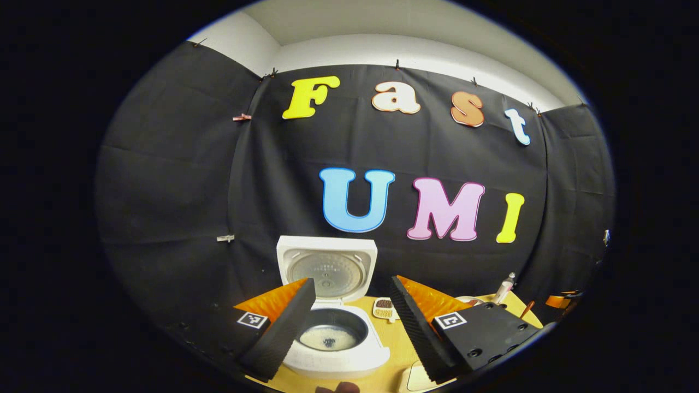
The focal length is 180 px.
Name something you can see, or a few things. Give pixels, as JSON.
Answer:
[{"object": "white rice cooker", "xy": [349, 355]}]

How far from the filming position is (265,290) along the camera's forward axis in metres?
0.80

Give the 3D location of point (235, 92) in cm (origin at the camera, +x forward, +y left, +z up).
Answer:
(64.5, 64.6, 69.3)

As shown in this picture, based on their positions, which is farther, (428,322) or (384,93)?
(384,93)

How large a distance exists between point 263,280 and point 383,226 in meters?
0.74

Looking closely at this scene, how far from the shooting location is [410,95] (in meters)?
0.68

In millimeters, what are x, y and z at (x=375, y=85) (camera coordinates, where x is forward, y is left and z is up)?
(699, -133, 655)

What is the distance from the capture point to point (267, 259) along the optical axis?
79.3 centimetres

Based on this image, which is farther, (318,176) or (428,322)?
(318,176)

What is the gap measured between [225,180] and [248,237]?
35.7 cm

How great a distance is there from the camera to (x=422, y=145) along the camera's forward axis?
68.3cm

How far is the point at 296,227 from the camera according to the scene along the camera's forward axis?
2.529ft

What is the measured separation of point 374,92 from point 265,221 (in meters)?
0.90

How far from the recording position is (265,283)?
798 mm

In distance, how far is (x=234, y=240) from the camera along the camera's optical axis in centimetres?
77.3

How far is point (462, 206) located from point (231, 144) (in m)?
1.20

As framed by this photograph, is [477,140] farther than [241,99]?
No

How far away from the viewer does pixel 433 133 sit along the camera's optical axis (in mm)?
671
